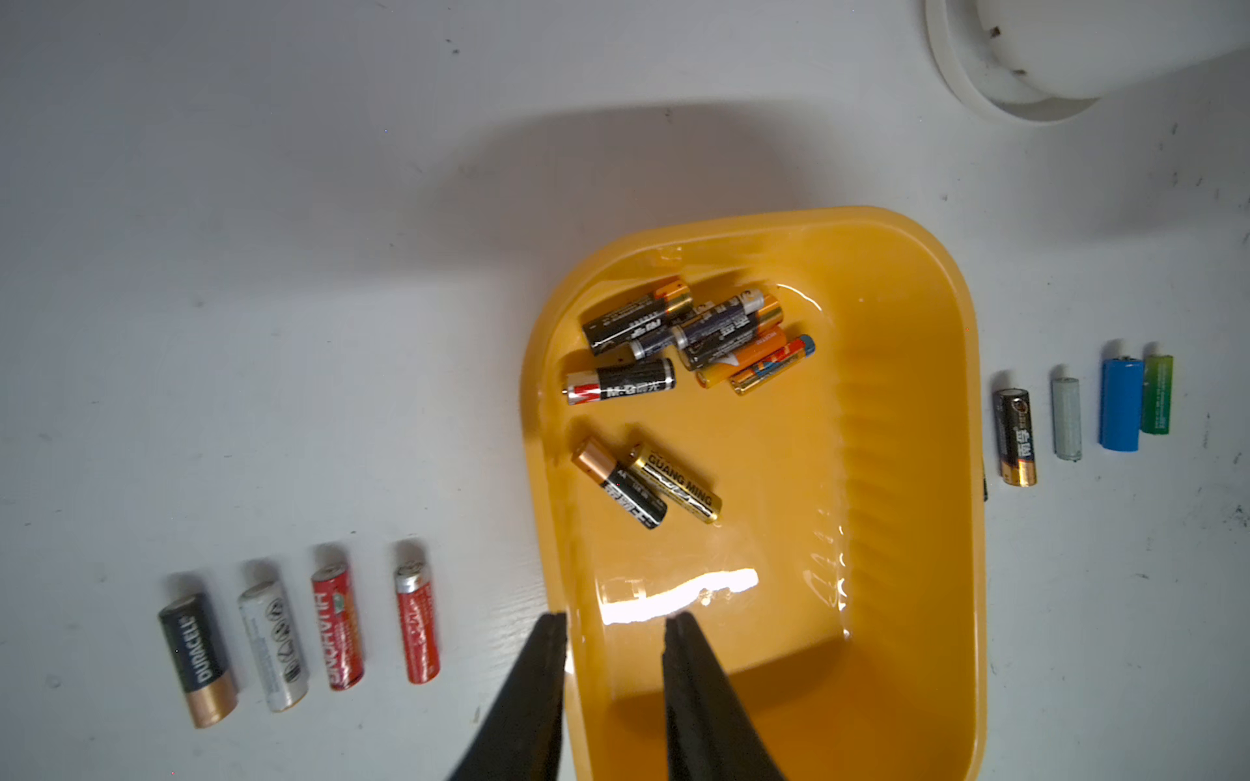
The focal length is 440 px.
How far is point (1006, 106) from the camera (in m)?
0.215
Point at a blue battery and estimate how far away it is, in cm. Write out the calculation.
Position in the image: (1122, 369)
Edge pixels: (1118, 451), (1124, 357)
Size in pixels = sqrt((1124 - 1118)^2 + (451 - 357)^2) = 94 px
Actual size: about 5.0 cm
Depth = focal length * actual size / size in pixels = 440 * 5.0 / 94 = 23.4 cm
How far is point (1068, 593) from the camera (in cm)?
26.1
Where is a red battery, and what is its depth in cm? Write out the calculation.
Position in the image: (332, 578)
Edge pixels: (329, 566), (348, 688)
Size in pixels = sqrt((348 - 329)^2 + (688 - 566)^2) = 123 px
Actual size: about 5.0 cm
Depth = focal length * actual size / size in pixels = 440 * 5.0 / 123 = 17.9 cm
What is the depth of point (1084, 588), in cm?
26.3
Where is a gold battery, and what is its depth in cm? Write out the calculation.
Position in the image: (653, 467)
Edge pixels: (632, 451), (718, 516)
Size in pixels = sqrt((718 - 632)^2 + (516 - 451)^2) = 108 px
Actual size: about 5.2 cm
Depth = focal length * actual size / size in pixels = 440 * 5.2 / 108 = 21.2 cm
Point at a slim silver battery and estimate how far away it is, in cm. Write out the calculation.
Position in the image: (262, 603)
Edge pixels: (258, 585), (293, 705)
Size in pixels = sqrt((293 - 258)^2 + (705 - 585)^2) = 125 px
Actual size: about 5.0 cm
Depth = focal length * actual size / size in pixels = 440 * 5.0 / 125 = 17.6 cm
